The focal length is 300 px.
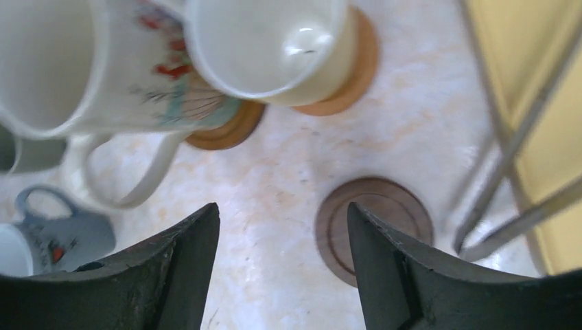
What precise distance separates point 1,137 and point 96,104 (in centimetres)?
30.1

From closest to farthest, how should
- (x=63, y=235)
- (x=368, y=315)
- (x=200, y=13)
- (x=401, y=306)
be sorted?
(x=401, y=306) → (x=368, y=315) → (x=200, y=13) → (x=63, y=235)

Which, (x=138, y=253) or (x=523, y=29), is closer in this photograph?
(x=138, y=253)

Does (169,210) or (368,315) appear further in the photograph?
(169,210)

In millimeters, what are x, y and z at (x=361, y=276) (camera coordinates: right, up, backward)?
(29, -45, -122)

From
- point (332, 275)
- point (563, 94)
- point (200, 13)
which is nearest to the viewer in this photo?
point (200, 13)

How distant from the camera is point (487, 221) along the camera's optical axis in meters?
0.208

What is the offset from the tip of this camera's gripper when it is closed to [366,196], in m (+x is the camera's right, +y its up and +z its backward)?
(0.063, -0.003, -0.084)

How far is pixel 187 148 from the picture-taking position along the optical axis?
0.955ft

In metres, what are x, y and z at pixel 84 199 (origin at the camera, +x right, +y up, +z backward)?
(-0.116, -0.018, -0.164)

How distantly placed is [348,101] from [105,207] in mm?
179

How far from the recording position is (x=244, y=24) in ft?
0.617

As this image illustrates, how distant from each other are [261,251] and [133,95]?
0.174 meters

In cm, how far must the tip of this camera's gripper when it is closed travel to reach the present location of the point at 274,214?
11.7

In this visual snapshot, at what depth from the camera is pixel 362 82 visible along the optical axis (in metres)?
0.224

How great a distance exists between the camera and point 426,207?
0.222 meters

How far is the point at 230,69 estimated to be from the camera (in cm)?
16.3

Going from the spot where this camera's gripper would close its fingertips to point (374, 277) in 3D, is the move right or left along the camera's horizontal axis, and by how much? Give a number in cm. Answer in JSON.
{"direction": "right", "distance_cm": 3.3}

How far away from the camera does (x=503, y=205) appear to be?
20.4 cm

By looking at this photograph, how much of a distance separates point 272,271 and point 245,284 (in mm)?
33

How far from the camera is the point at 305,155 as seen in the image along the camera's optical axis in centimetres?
25.1

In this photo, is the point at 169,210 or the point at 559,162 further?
the point at 169,210

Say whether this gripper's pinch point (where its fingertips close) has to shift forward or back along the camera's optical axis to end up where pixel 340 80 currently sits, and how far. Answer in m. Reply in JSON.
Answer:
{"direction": "forward", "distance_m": 0.045}

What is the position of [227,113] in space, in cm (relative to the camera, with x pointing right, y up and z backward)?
(-5.3, 4.5, -24.6)

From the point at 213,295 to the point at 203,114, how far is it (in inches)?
7.19

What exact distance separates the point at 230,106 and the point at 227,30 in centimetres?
7.7

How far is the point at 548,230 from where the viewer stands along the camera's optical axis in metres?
0.194
